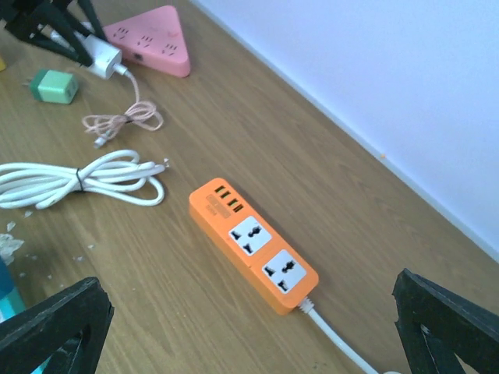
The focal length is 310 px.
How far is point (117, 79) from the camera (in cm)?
46.5
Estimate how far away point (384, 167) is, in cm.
44.6
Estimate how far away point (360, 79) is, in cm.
42.6
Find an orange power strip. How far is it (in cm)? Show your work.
Position in the image: (253, 245)
Edges: (196, 190), (303, 298)
Size in pixels = √((303 − 196)² + (298 − 190)²) = 152 px
Physical size ≈ 15.7 cm
Distance = focal length × physical size ÷ size in pixels = 310 × 15.7 ÷ 152 = 32.0 cm
